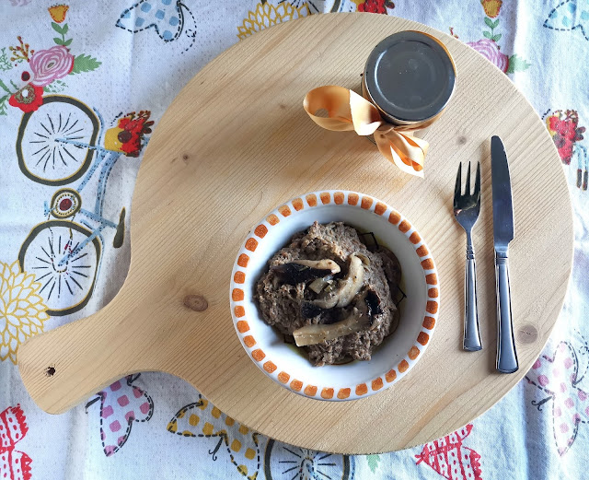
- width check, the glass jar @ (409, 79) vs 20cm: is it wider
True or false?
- False
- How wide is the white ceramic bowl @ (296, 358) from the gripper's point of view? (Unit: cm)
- 16.5cm
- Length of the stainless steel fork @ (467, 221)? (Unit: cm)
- 16.1cm
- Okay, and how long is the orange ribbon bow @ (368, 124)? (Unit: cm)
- 11.2cm
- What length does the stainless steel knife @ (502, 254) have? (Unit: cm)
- 20.3cm
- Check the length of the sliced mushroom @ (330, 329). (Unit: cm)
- 6.0cm
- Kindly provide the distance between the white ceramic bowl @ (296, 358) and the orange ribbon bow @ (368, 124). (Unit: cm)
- 20.1cm
